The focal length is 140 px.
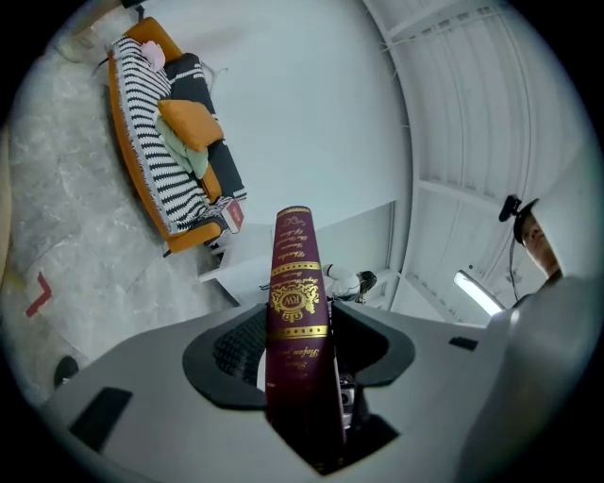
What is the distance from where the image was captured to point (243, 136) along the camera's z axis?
3.524ft

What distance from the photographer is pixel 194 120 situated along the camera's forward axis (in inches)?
22.55

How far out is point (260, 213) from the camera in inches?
56.58

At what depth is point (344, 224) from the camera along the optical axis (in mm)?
1874

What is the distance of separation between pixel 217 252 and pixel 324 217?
128.3 cm

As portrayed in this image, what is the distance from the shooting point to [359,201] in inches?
63.90

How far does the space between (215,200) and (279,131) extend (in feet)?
2.793

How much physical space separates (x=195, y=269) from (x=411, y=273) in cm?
338.8

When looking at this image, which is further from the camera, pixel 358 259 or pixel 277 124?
pixel 358 259

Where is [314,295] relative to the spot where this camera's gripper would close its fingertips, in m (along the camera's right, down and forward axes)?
(0.003, -0.014, -0.019)

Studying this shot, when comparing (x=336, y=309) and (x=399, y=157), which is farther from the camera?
(x=399, y=157)

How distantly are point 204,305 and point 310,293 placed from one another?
1373 mm

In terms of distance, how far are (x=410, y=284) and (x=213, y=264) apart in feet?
10.576

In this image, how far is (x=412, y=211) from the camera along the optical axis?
5.589 ft

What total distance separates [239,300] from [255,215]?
35.29 inches

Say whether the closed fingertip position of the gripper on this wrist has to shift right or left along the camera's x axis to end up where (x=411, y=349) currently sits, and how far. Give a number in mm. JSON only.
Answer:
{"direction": "right", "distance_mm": 35}

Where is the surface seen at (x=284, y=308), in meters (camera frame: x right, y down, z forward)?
(-0.010, 0.048, 0.088)

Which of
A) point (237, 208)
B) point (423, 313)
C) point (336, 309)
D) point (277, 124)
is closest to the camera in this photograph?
point (336, 309)

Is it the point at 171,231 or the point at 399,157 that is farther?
the point at 399,157

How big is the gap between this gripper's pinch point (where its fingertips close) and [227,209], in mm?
834

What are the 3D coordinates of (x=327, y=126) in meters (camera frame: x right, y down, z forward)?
(0.286, -1.087, 1.185)

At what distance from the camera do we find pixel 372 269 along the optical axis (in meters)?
2.538

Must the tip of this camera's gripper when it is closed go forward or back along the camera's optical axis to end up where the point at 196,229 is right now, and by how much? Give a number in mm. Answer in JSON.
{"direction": "forward", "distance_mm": 610}

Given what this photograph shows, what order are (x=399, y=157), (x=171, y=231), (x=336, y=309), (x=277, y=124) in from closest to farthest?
1. (x=336, y=309)
2. (x=171, y=231)
3. (x=277, y=124)
4. (x=399, y=157)

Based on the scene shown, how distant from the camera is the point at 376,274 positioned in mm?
2608

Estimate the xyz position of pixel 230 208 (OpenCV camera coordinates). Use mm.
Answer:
(-424, -174, 829)

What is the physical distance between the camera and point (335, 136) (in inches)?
48.86
